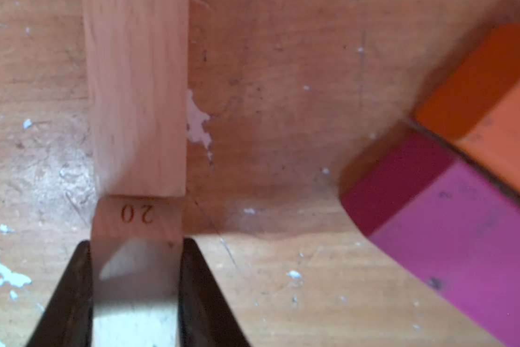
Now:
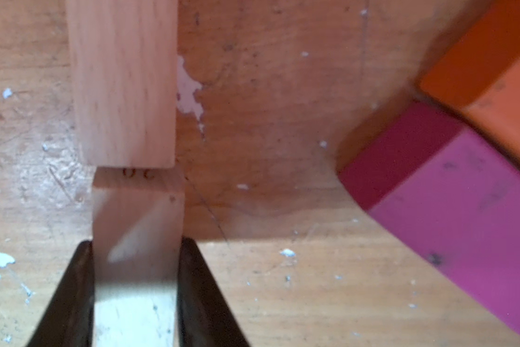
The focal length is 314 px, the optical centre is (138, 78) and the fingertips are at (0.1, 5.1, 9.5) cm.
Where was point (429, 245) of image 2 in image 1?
[428, 270]
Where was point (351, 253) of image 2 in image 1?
[355, 275]
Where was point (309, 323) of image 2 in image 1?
[316, 343]
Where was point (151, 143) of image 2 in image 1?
[163, 173]
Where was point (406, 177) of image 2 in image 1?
[404, 205]
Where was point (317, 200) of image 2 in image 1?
[321, 224]
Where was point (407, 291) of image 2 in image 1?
[411, 312]
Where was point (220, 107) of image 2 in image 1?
[227, 137]
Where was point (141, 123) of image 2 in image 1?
[154, 155]
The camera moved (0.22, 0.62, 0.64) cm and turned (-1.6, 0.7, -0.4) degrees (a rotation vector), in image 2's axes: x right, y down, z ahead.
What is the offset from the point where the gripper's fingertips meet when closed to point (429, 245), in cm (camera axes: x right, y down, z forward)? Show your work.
Same point in image 1: (428, 270)
Lens distortion: small
With the camera's turn undone = (428, 270) rotated by (1.6, -0.7, 0.4) degrees = (415, 258)
Parallax in x = 415 - 429 = -14 px
Pixels from centre = 415 - 138 = 277 px
Depth = (focal length × move right - pixels from centre × move ahead) / parallax = (314 × 0.22 - 277 × 0.64) / (-14) = (69.08 - 177.28) / (-14) = -108.2 / (-14) = 7.7 cm
Right of the camera ≈ 7.1 cm
Down from the camera ≈ 3.8 cm
Offset = (right, down, depth) - fingertips = (7.1, 3.8, 7.7) - (0.1, 5.1, 9.5) = (7.0, -1.3, -1.8) cm
Between the fingers? no
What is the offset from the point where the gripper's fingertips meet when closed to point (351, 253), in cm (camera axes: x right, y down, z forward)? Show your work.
Same point in image 1: (355, 275)
Lens distortion: small, but non-square pixels can throw off triangulation
Estimated depth ≈ 9.9 cm
Right of the camera ≈ 6.7 cm
Down from the camera ≈ 5.2 cm
Offset = (right, down, depth) - fingertips = (6.7, 5.2, 9.9) - (0.1, 5.1, 9.5) = (6.6, 0.1, 0.4) cm
Between the fingers? no
